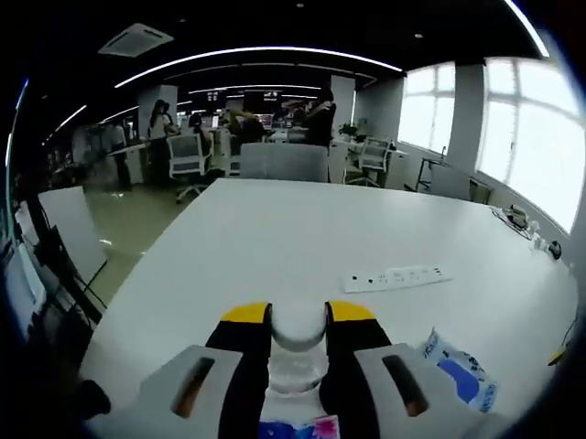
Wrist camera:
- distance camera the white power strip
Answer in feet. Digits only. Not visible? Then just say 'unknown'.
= 1.2
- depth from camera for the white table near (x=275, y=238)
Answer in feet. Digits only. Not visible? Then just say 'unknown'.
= 1.5
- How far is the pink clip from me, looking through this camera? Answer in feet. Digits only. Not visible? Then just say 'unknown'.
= unknown
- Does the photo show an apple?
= Nope
